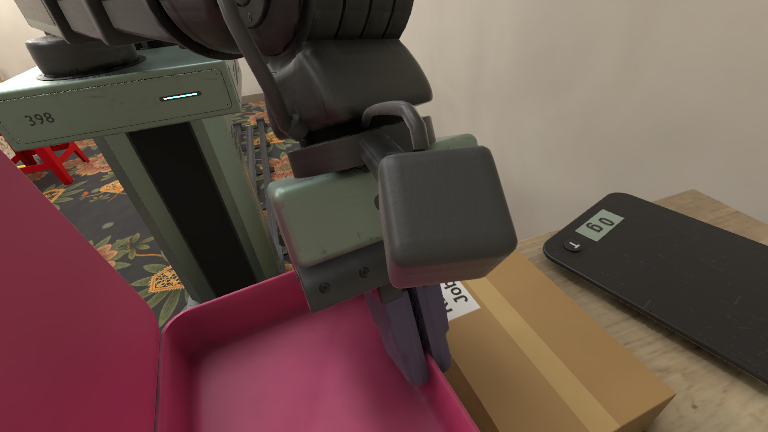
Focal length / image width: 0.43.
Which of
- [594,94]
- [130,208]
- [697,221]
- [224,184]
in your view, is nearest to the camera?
[697,221]

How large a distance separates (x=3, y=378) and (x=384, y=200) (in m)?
0.124

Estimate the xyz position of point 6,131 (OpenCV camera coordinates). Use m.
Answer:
(-0.579, -0.130, 0.532)

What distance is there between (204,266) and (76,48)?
66.7 cm

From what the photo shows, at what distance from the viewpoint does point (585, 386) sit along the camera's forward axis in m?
0.218

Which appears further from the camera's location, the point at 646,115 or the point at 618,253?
the point at 646,115

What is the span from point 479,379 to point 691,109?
0.597m

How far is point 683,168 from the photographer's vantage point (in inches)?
22.84

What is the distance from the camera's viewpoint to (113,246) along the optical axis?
1847 millimetres

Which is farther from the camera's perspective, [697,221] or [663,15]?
[663,15]

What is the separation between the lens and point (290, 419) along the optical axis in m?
0.191

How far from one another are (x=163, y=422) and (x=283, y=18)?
0.185 metres

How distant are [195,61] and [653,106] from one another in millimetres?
783

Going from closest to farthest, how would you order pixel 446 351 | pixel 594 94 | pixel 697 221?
pixel 446 351 → pixel 697 221 → pixel 594 94

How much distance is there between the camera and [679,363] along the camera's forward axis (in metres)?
0.275

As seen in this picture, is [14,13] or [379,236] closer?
[379,236]

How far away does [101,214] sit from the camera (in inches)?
83.11

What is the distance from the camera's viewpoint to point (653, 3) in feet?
1.842

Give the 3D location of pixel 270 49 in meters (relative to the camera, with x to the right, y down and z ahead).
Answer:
(-0.045, -0.066, 0.138)

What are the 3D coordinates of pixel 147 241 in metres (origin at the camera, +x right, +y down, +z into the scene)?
(-1.268, 0.137, 1.860)

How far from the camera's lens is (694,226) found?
14.74 inches

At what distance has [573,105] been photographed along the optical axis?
76.4 centimetres

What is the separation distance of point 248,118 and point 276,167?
3.768 ft
